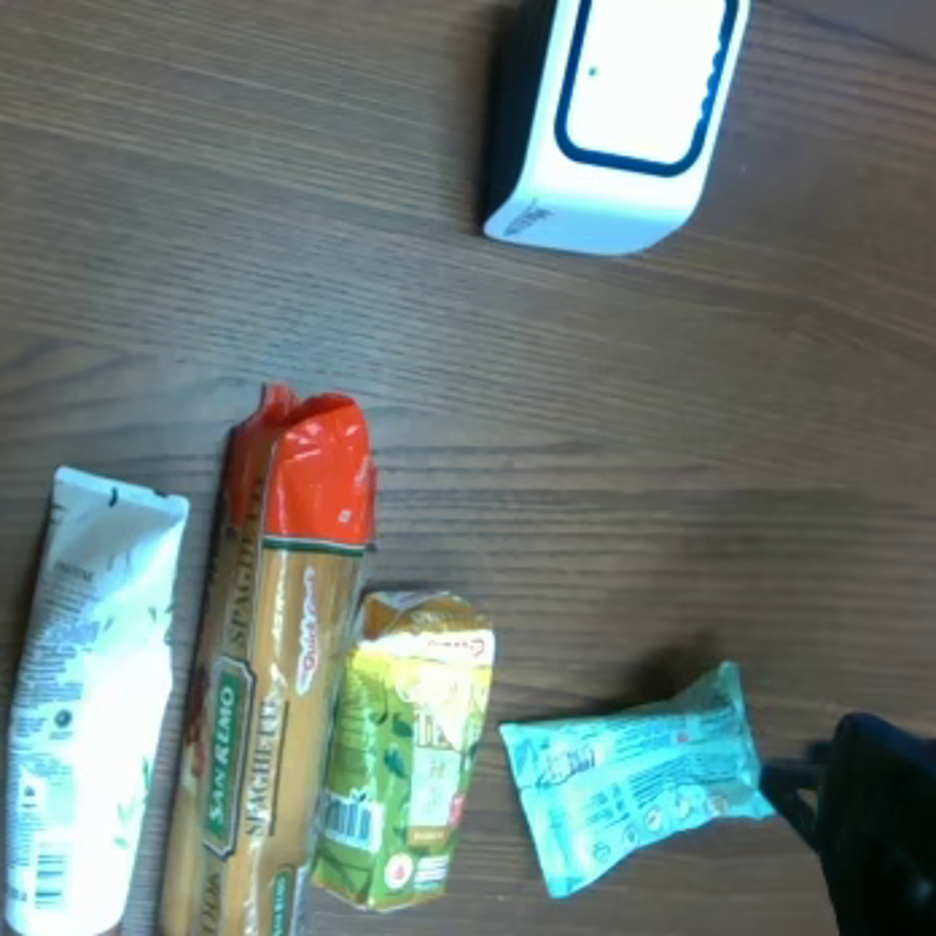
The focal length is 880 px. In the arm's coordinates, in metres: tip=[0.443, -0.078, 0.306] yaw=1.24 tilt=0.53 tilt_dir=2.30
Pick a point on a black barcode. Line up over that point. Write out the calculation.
Black barcode: at (351, 813)
Going straight down, the gripper lands at: (160, 540)
Offset right in the image ~ 0.082 m
Offset up in the image ~ -0.120 m
Image right, in the arm's axes = (cos(yaw), sin(yaw)) = (cos(1.24), sin(1.24)) = (0.325, 0.946)
Image up, in the arm's axes = (-sin(yaw), cos(yaw)) = (-0.946, 0.325)
Move = offset right * image right + offset up * image up = 0.082 * (0.325, 0.946) + (-0.120) * (-0.946, 0.325) = (0.140, 0.039) m
Goal = tip + move = (0.443, -0.078) + (0.140, 0.039) = (0.583, -0.039) m
Distance to move = sqrt(0.140**2 + 0.039**2) = 0.145 m
Already lined up (within 0.02 m)? 0.145 >= 0.02, so no
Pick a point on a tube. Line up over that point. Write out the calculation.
Tube: at (92, 665)
Going straight down, the gripper lands at: (160, 540)
Offset right in the image ~ -0.025 m
Offset up in the image ~ -0.052 m
Image right, in the arm's axes = (cos(yaw), sin(yaw)) = (cos(1.24), sin(1.24)) = (0.325, 0.946)
Image up, in the arm's axes = (-sin(yaw), cos(yaw)) = (-0.946, 0.325)
Move = offset right * image right + offset up * image up = -0.025 * (0.325, 0.946) + (-0.052) * (-0.946, 0.325) = (0.041, -0.041) m
Goal = tip + move = (0.443, -0.078) + (0.041, -0.041) = (0.484, -0.119) m
Distance to move = sqrt(0.041**2 + (-0.041)**2) = 0.058 m
Already lined up (within 0.02 m)? 0.058 >= 0.02, so no
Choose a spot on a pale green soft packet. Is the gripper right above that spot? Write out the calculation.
Pale green soft packet: at (630, 775)
Going straight down, the gripper lands at: (160, 540)
Offset right in the image ~ 0.233 m
Offset up in the image ~ -0.124 m
Image right, in the arm's axes = (cos(yaw), sin(yaw)) = (cos(1.24), sin(1.24)) = (0.325, 0.946)
Image up, in the arm's axes = (-sin(yaw), cos(yaw)) = (-0.946, 0.325)
Move = offset right * image right + offset up * image up = 0.233 * (0.325, 0.946) + (-0.124) * (-0.946, 0.325) = (0.193, 0.180) m
Goal = tip + move = (0.443, -0.078) + (0.193, 0.180) = (0.636, 0.102) m
Distance to move = sqrt(0.193**2 + 0.180**2) = 0.264 m
Lined up (within 0.02 m)? 0.264 >= 0.02, so no
